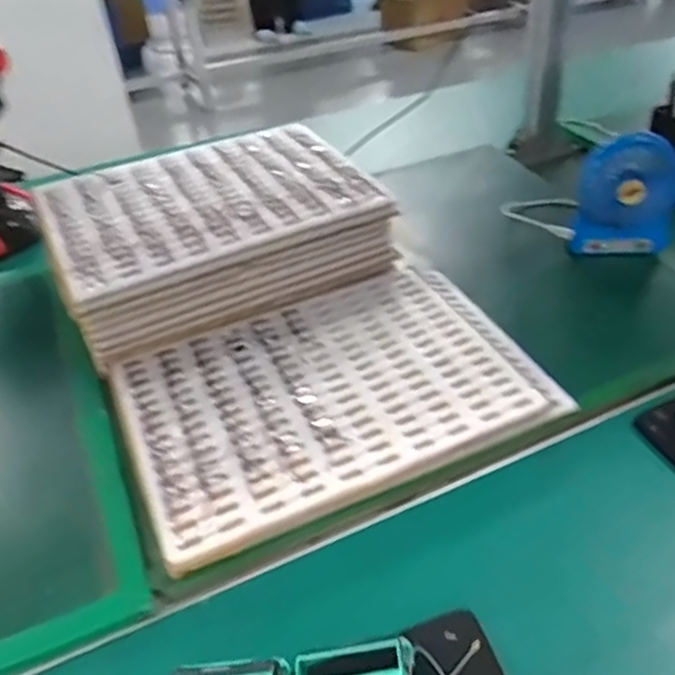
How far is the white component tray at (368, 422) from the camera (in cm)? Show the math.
Edge pixels: (159, 551), (557, 383)
Actual size ≈ 39.2 cm
Apparent size = √((557 - 159)² + (551 - 383)²) = 432 px
Focal length ≈ 670 px
Depth = focal length × actual size / apparent size = 670 × 39.2 / 432 = 60.8 cm
